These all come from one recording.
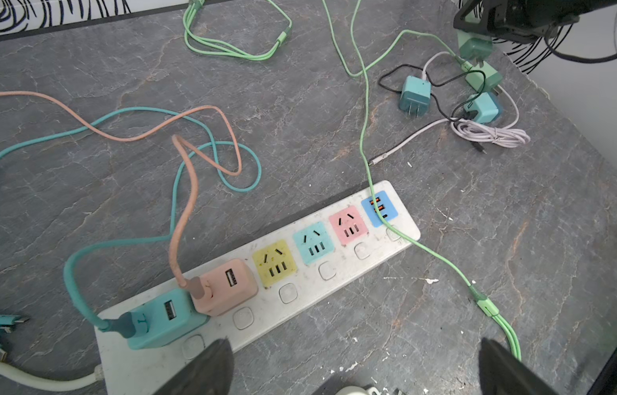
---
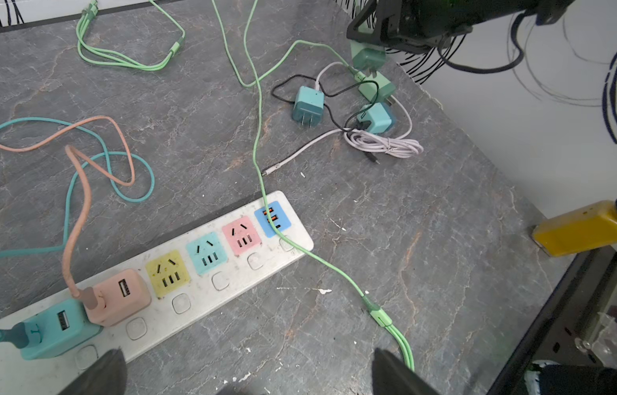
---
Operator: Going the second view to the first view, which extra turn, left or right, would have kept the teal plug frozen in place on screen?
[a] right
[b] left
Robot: a
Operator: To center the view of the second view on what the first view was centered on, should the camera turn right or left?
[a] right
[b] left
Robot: b
